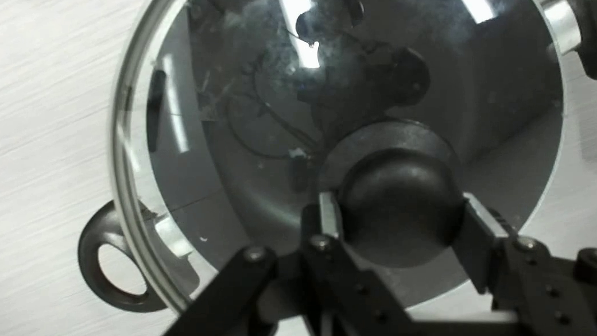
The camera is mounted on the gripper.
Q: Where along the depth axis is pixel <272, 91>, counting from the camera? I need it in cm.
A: The camera is 18.2 cm from pixel <272, 91>.
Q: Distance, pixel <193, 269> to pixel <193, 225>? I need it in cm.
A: They're about 2.9 cm apart.
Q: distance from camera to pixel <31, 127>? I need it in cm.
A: Estimated at 35.2 cm.
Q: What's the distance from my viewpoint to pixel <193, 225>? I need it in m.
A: It's roughly 0.206 m from the lens.
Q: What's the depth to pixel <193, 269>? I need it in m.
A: Pixel <193, 269> sits about 0.221 m away.
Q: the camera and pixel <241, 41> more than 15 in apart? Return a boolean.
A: false
